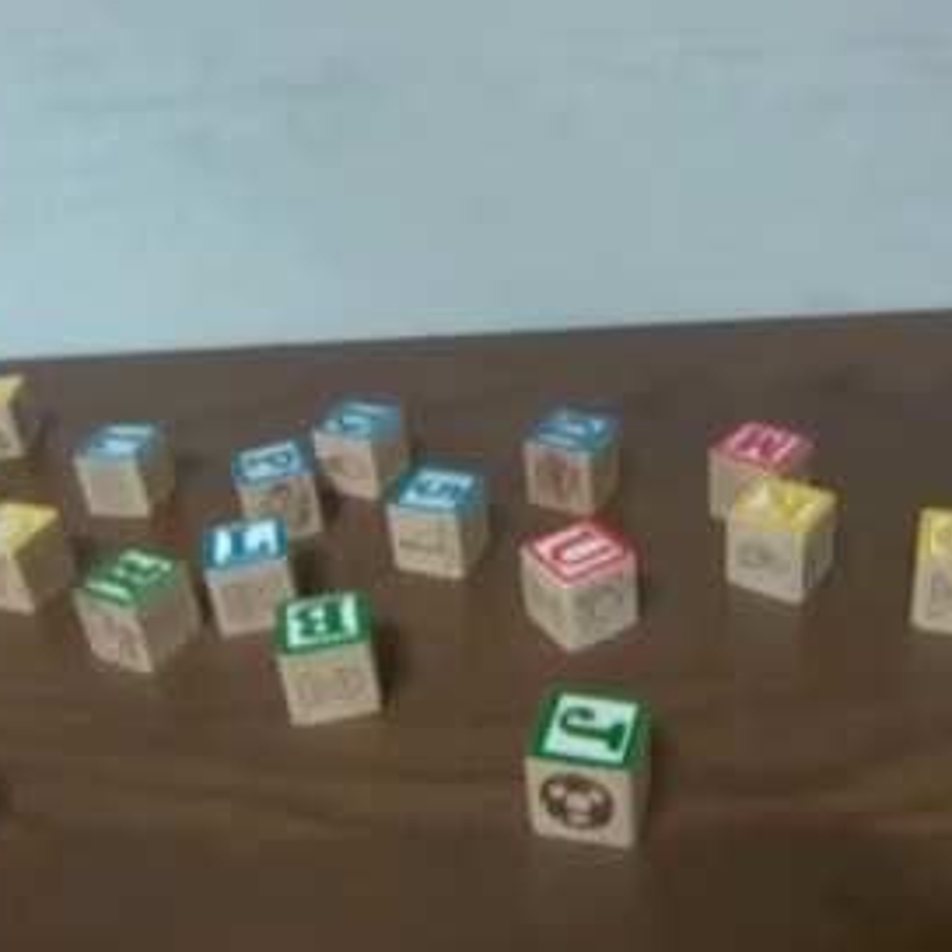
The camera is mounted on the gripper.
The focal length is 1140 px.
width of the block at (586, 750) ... 33 millimeters.
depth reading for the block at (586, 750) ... 316 millimeters.
